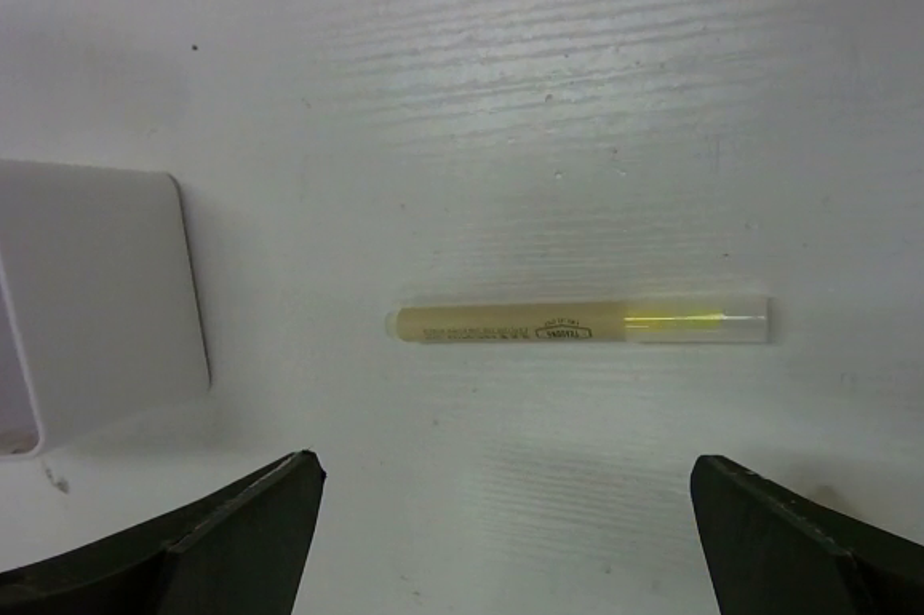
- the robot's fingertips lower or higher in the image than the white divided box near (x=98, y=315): lower
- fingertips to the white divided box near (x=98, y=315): 6 inches
